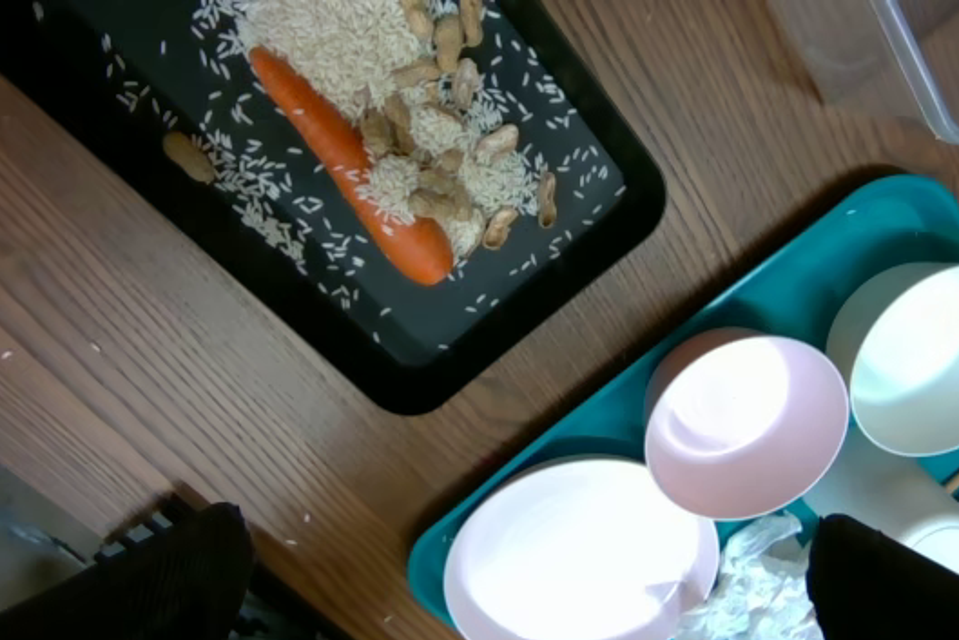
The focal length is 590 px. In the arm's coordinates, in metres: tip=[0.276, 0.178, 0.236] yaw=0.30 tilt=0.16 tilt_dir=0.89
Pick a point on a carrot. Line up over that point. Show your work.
Carrot: pixel (414, 245)
Spot straight below the gripper: (471, 233)
Error right in the image: about -0.028 m
Error up in the image: about -0.001 m
Image right, in the arm's axes = (cos(yaw), sin(yaw)) = (cos(0.30), sin(0.30)) = (0.955, 0.296)
Image up, in the arm's axes = (-sin(yaw), cos(yaw)) = (-0.296, 0.955)
Move = error right * image right + error up * image up = -0.028 * (0.955, 0.296) + (-0.001) * (-0.296, 0.955) = (-0.026, -0.009) m
Target = tip + move = (0.276, 0.178) + (-0.026, -0.009) = (0.250, 0.169) m
Length of the move = sqrt((-0.026)^2 + (-0.009)^2) = 0.028 m
Lined up to begin with (within 0.02 m)? 0.028 >= 0.02, so no
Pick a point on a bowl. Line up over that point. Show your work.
Bowl: pixel (938, 338)
Spot straight below the gripper: (471, 233)
Error right in the image: about 0.292 m
Error up in the image: about -0.071 m
Image right, in the arm's axes = (cos(yaw), sin(yaw)) = (cos(0.30), sin(0.30)) = (0.955, 0.296)
Image up, in the arm's axes = (-sin(yaw), cos(yaw)) = (-0.296, 0.955)
Move = error right * image right + error up * image up = 0.292 * (0.955, 0.296) + (-0.071) * (-0.296, 0.955) = (0.300, 0.019) m
Target = tip + move = (0.276, 0.178) + (0.300, 0.019) = (0.576, 0.197) m
Length of the move = sqrt(0.300^2 + 0.019^2) = 0.301 m
Lined up to begin with (within 0.02 m)? 0.301 >= 0.02, so no
